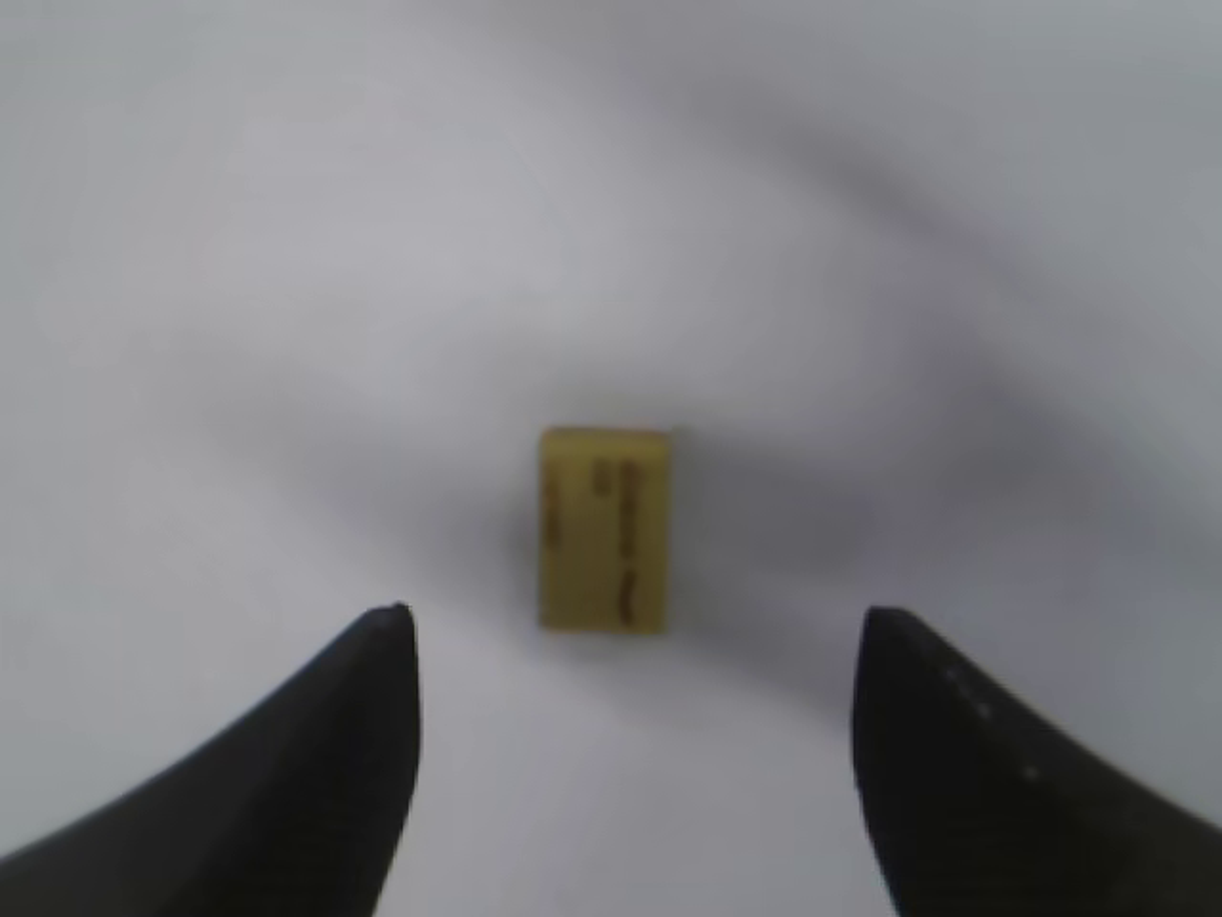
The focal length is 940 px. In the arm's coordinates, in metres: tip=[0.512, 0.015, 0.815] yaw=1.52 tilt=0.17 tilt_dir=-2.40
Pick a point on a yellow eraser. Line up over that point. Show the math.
Yellow eraser: pixel (606, 526)
Going straight down, the gripper lands at: (651, 577)
Error right in the picture ≈ -0.006 m
Error up in the picture ≈ 0.009 m
Picture right, in the arm's axes = (cos(yaw), sin(yaw)) = (cos(1.52), sin(1.52)) = (0.051, 0.999)
Picture up, in the arm's axes = (-sin(yaw), cos(yaw)) = (-0.999, 0.051)
Move = error right × picture right + error up × picture up = -0.006 × (0.051, 0.999) + 0.009 × (-0.999, 0.051) = (-0.009, -0.006) m
New position = tip + move = (0.512, 0.015) + (-0.009, -0.006) = (0.503, 0.009) m
Length of the move = √((-0.009)² + (-0.006)²) = 0.011 m
Lined up before moving (within 0.02 m)? 0.011 < 0.02, so yes
